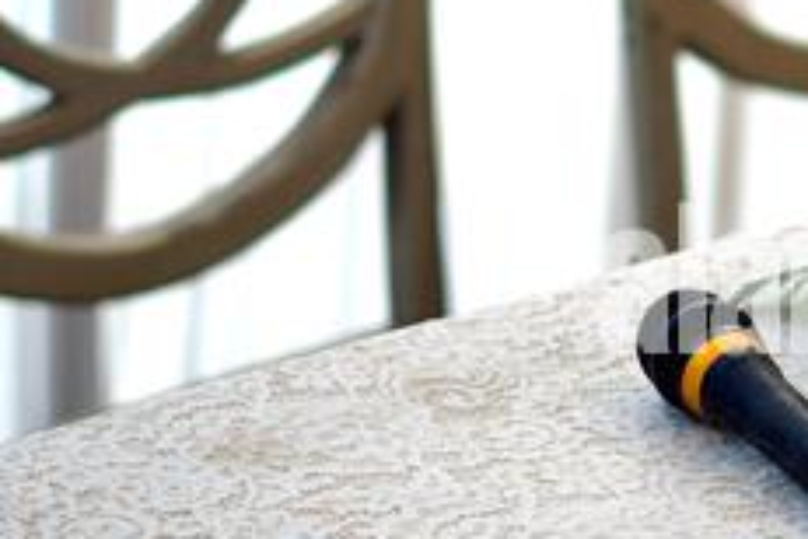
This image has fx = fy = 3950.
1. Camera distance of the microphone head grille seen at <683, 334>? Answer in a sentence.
The camera is separated from the microphone head grille seen at <683, 334> by 2.16 m.
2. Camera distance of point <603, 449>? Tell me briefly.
The camera is separated from point <603, 449> by 2.14 m.
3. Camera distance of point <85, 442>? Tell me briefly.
The camera is separated from point <85, 442> by 2.17 m.
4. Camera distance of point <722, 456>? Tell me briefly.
The camera is separated from point <722, 456> by 2.12 m.
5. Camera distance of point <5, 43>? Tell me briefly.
The camera is separated from point <5, 43> by 2.77 m.
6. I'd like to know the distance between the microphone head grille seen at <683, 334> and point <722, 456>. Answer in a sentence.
The real-world distance between the microphone head grille seen at <683, 334> and point <722, 456> is approximately 0.08 m.
